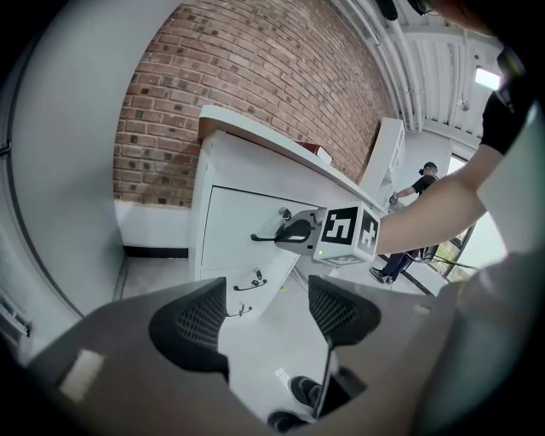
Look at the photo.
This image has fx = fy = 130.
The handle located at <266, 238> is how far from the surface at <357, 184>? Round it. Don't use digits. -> seventy-one inches
